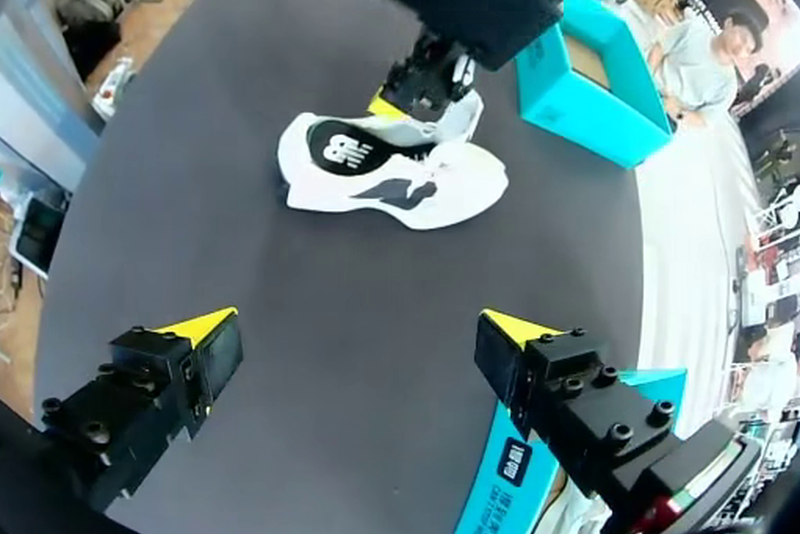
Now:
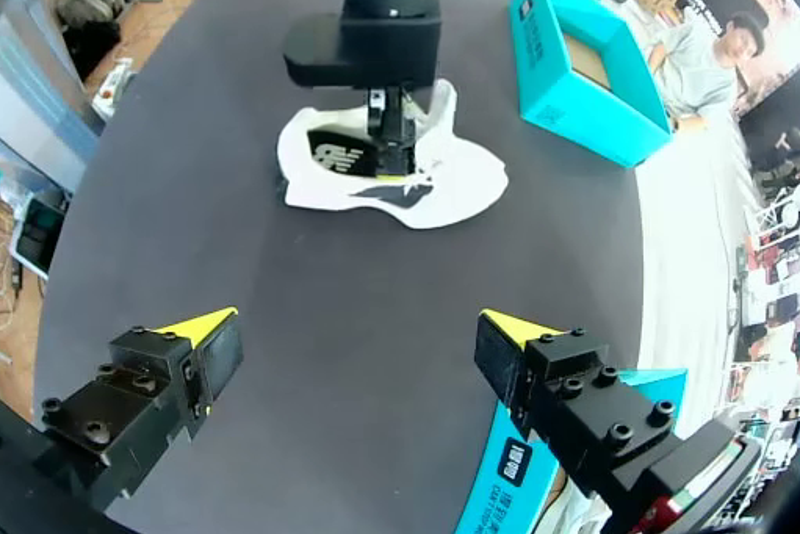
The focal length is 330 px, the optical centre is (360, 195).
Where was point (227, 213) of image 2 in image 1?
[228, 213]
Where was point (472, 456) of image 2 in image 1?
[471, 456]
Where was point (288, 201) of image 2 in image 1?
[290, 203]
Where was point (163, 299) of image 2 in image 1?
[162, 300]
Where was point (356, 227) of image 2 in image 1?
[357, 229]
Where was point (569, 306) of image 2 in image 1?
[569, 305]
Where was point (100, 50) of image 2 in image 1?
[101, 50]
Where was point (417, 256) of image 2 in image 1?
[418, 257]
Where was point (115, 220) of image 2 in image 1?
[115, 219]
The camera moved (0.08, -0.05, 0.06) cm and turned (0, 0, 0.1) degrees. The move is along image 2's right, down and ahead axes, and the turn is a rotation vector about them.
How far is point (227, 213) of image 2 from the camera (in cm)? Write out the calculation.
In image 1: (228, 213)
Lens distortion: small
With the camera's turn undone = (228, 213) rotated by (0, 0, -0.1) degrees = (228, 213)
Parallax in x = 228 − 227 = 1 px, too small to triangulate
Depth ≈ 38.2 cm
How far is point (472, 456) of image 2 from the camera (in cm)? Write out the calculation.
In image 1: (471, 456)
Lens distortion: too large to triangulate
Depth ≈ 31.5 cm
